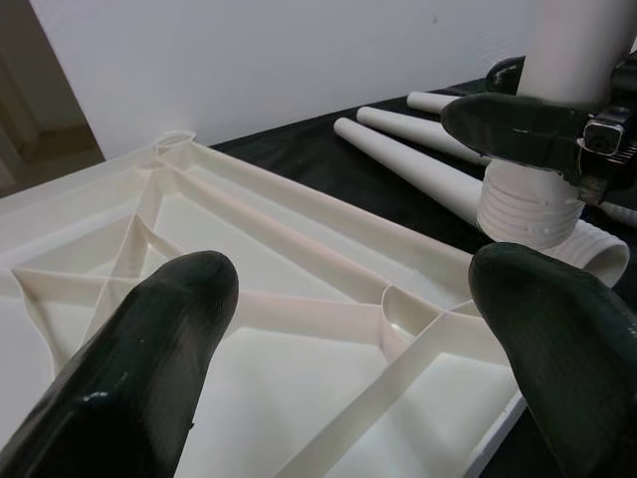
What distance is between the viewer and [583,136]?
14.8cm

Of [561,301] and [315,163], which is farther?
[315,163]

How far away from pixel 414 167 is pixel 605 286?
0.294 meters

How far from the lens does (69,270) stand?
31.7cm

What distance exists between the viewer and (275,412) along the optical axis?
0.188 metres

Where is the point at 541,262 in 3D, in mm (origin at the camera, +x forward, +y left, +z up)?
(83, -45, -5)

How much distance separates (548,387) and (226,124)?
1.664 ft

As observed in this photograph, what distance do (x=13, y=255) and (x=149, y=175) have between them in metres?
0.142

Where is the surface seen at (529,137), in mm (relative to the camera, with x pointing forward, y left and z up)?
(163, -84, 40)

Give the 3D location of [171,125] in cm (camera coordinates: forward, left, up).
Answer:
(49.0, 18.3, 13.5)

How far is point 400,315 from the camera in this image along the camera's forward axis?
0.228 metres

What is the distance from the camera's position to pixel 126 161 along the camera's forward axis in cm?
44.9

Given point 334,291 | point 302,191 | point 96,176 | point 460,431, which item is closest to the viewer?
point 460,431

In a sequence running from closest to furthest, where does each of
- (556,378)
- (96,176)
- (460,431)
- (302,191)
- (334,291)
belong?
(556,378) < (460,431) < (334,291) < (302,191) < (96,176)

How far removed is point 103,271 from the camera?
0.311 metres

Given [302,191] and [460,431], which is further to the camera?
[302,191]

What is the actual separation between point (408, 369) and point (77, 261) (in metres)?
0.282

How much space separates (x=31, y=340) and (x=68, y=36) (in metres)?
0.326

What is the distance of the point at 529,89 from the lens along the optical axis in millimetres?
170

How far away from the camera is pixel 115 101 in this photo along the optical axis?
1.488 ft

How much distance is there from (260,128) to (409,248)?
351 mm

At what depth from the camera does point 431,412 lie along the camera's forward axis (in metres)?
0.171
